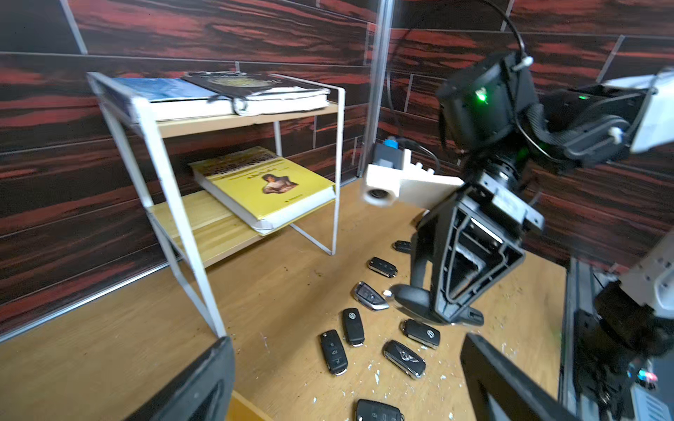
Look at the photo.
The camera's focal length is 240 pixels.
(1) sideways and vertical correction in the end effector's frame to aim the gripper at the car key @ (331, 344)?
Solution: The gripper should go 2.4 cm to the left and 28.0 cm down.
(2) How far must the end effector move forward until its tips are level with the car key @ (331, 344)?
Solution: About 20.2 cm, forward only.
